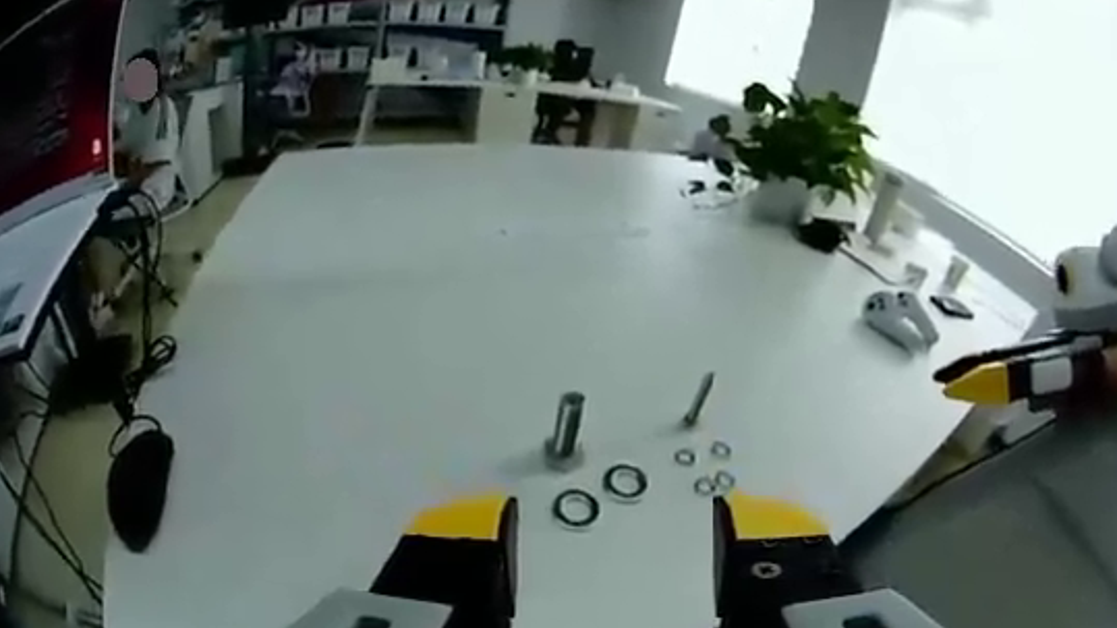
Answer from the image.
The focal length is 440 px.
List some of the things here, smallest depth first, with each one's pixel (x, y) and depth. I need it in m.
1. large metal bolt: [560, 444]; 0.323 m
2. white game controller: [900, 316]; 0.624 m
3. green potted plant: [798, 148]; 0.901 m
4. green potted plant: [525, 61]; 2.967 m

